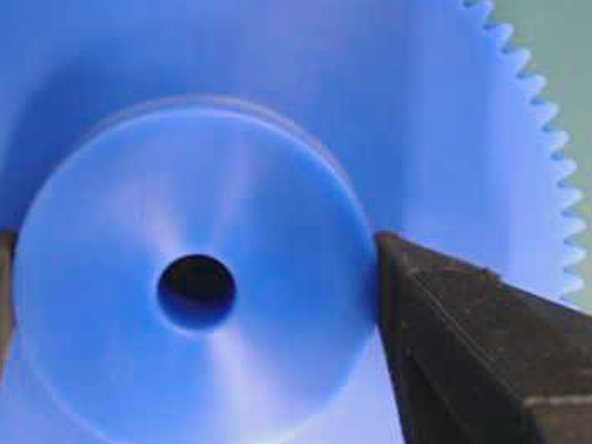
[request] At what distance from the camera does the large gear at x=194, y=125 appear? No need to be exact.
[reply] 15 centimeters
[request] The surface at x=468, y=335 or the surface at x=347, y=311: which one is nearer the camera?
[reply] the surface at x=468, y=335
[request] Depth of the surface at x=328, y=438 from the viewer? No need to be exact.
[reply] 18 centimeters
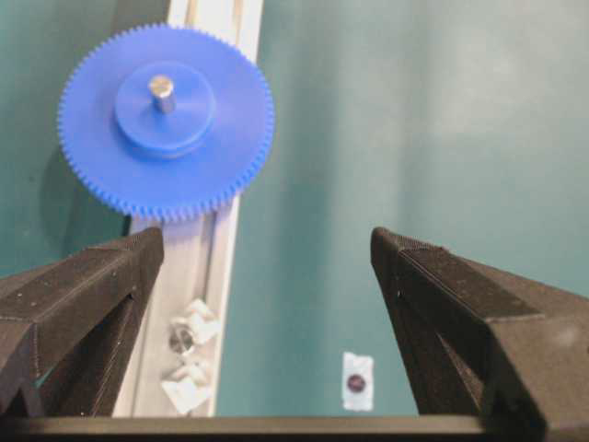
[request] At what distance from the camera does the surface at x=94, y=217 appear? No need to be exact.
[reply] 38 centimeters
[request] The surface at x=481, y=367 or the pin at x=180, y=340: which one is nearer the camera?
[reply] the surface at x=481, y=367
[request] Depth of the gear at x=166, y=120 from the viewer? No need to be exact.
[reply] 33 centimeters
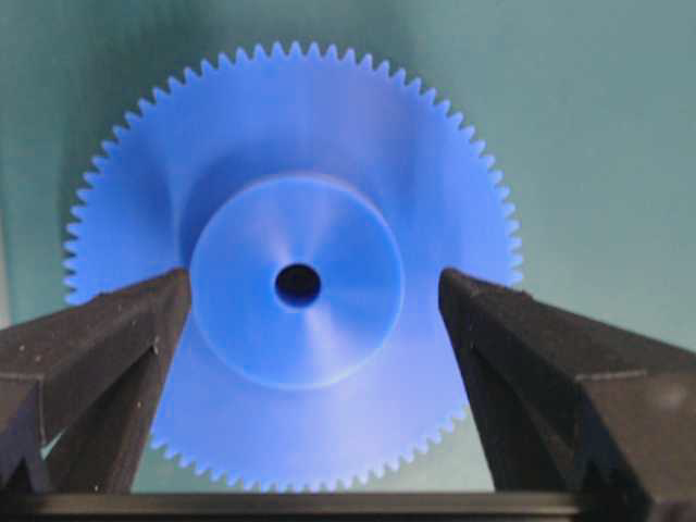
[request] At what distance from the camera does the surface at x=482, y=185 appear? No need to be exact.
[reply] 19 centimeters
[request] Depth of the surface at x=402, y=197 from the viewer? No need to be exact.
[reply] 19 centimeters
